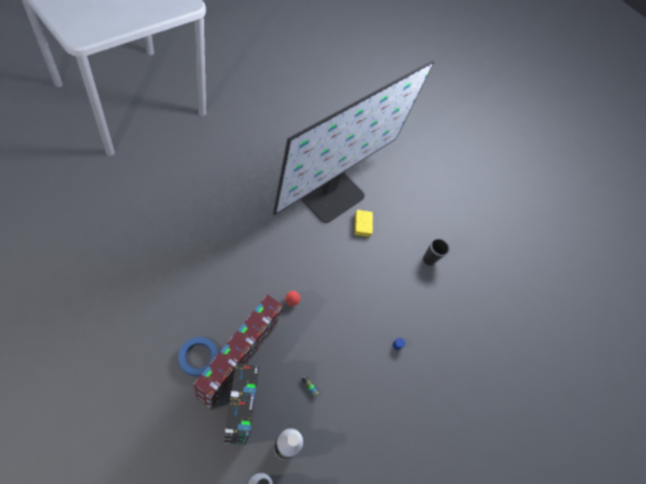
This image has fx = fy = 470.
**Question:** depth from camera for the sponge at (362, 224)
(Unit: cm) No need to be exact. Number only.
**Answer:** 170

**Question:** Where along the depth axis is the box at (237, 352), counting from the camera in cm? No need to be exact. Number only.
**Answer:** 125

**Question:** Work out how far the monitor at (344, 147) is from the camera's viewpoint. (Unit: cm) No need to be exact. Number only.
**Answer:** 150

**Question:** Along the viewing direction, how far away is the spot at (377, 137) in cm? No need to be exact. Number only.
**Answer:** 164

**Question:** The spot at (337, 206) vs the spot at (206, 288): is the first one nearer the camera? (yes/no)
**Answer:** No.

